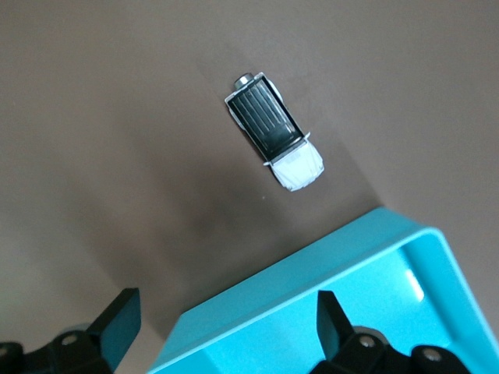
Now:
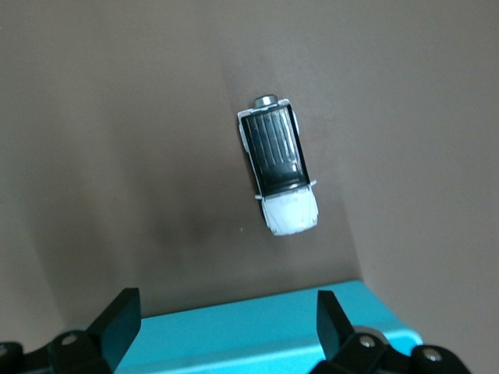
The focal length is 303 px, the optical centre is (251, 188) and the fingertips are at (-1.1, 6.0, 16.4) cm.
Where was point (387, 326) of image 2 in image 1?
[409, 231]
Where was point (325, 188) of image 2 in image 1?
[322, 137]
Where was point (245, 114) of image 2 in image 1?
[230, 98]
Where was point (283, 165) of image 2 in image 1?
[276, 129]
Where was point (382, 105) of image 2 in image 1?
[346, 45]
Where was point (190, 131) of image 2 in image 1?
[191, 130]
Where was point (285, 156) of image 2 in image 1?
[275, 120]
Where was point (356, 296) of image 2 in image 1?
[381, 220]
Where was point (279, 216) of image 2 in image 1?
[289, 173]
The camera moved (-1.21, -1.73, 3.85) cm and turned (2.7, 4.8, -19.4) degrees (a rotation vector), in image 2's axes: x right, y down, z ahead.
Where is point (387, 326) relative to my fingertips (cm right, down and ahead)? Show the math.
Match in image 1: (409, 231)
Lens distortion: small
With the camera's turn undone = (409, 231) rotated by (-2.7, -4.8, 19.4) degrees = (355, 288)
Shift in y = 288 - 326 = -38 px
Pixels from centre = 288 - 188 = 100 px
Depth = (focal length * move down - pixels from centre * move ahead) / shift = (303 * (-1.73) - 100 * 3.85) / (-38) = (-524.19 - 385) / (-38) = -909.19 / (-38) = 23.9 cm
Right of the camera = (x - centre x) * depth / focal length = (387 - 251) * 23.9 / 303 = 10.7 cm
Down from the camera = (y - centre y) * depth / focal length = (326 - 188) * 23.9 / 303 = 10.9 cm
Offset = (right, down, depth) - fingertips = (10.7, 10.9, 23.9) - (-1.1, 6.0, 16.4) = (11.8, 4.9, 7.5) cm
Would closing now pinch that exact spot? no
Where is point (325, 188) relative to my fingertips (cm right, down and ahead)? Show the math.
Match in image 1: (322, 137)
Lens distortion: small
With the camera's turn undone = (322, 137) rotated by (-2.7, -4.8, 19.4) degrees = (306, 174)
Shift in x = 306 - 325 = -19 px
Pixels from centre = 306 - 251 = 55 px
Depth = (focal length * move right - pixels from centre * move ahead) / shift = (303 * (-1.21) - 55 * 3.85) / (-19) = (-366.63 - 211.75) / (-19) = -578.38 / (-19) = 30.4 cm
Right of the camera = (x - centre x) * depth / focal length = (325 - 251) * 30.4 / 303 = 7.4 cm
Down from the camera = (y - centre y) * depth / focal length = (188 - 188) * 30.4 / 303 = 0.0 cm
Offset = (right, down, depth) - fingertips = (7.4, 0.0, 30.4) - (-1.1, 6.0, 16.4) = (8.5, -6.0, 14.0) cm
Would closing now pinch that exact spot? no
